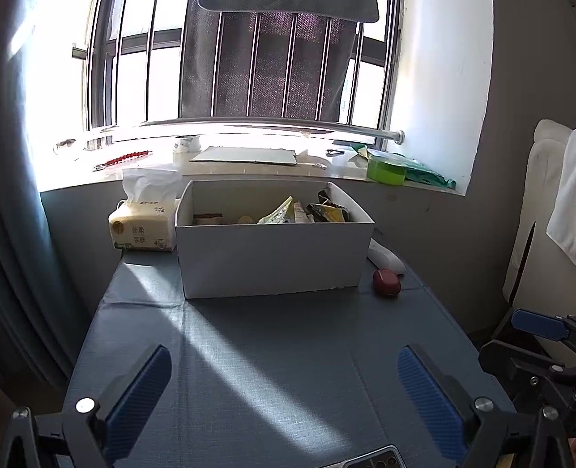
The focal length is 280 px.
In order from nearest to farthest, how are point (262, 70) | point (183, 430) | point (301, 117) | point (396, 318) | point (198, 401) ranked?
point (183, 430), point (198, 401), point (396, 318), point (262, 70), point (301, 117)

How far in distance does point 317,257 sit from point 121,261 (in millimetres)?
357

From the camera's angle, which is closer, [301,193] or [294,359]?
[294,359]

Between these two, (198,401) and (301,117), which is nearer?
(198,401)

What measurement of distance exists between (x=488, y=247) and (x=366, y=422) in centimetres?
88.1

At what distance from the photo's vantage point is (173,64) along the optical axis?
786 mm

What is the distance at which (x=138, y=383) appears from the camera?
0.075 meters

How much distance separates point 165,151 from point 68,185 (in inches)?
13.56

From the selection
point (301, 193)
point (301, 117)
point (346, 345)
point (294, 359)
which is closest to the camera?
point (294, 359)

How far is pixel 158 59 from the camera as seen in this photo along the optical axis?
0.764 m

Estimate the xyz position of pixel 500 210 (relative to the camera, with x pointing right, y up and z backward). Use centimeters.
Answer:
(72.5, 10.6, -73.8)

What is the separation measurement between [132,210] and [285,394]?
0.424 meters

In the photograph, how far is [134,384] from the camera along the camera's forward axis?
0.074 metres

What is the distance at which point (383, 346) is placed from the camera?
33.5 centimetres

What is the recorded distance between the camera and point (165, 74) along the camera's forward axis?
0.797 m

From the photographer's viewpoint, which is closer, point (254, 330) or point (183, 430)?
point (183, 430)

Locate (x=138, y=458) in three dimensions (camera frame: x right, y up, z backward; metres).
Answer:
(-0.143, -0.206, -0.164)

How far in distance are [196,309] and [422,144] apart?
0.939 meters

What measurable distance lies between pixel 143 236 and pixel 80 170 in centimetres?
40.0

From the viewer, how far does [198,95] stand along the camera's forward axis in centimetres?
86.3

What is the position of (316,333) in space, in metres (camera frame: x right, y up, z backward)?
(0.039, -0.132, -0.349)

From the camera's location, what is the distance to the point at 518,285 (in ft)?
2.120

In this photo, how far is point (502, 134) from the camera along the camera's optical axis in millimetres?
612
